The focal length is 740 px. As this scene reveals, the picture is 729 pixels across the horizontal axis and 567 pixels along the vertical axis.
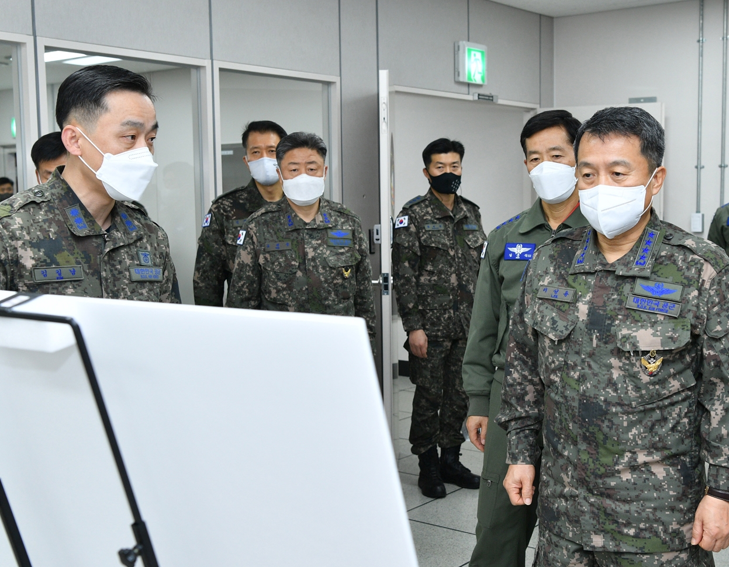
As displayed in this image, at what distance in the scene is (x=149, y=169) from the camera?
1.74 metres

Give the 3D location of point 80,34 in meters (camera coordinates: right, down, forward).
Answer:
(-1.27, -1.12, 3.32)

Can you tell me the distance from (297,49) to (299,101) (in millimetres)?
405

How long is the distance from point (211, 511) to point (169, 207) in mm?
3507

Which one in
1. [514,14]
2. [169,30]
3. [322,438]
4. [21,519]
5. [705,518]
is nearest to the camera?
[322,438]

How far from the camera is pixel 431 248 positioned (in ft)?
12.9

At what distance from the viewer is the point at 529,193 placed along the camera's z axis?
6813 mm

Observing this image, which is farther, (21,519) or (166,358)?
(21,519)

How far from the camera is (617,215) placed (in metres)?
1.68

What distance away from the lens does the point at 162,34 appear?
3.66 m

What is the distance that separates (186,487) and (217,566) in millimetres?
92

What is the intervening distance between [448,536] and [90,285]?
2172 mm

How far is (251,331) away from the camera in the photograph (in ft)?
2.24

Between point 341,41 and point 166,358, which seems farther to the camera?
point 341,41

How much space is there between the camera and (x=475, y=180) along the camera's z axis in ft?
21.6

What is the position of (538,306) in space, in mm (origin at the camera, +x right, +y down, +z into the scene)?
(417, 56, 1771)

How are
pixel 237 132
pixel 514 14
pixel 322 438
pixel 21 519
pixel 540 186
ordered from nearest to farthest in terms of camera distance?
pixel 322 438, pixel 21 519, pixel 540 186, pixel 237 132, pixel 514 14

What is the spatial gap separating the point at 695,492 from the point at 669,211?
5121mm

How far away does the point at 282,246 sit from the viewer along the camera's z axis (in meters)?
3.34

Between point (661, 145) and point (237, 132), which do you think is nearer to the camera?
point (661, 145)

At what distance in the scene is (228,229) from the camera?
12.2 feet

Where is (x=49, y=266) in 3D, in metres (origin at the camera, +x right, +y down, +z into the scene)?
(-0.68, -0.04, 1.58)

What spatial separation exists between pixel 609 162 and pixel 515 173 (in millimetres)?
5227
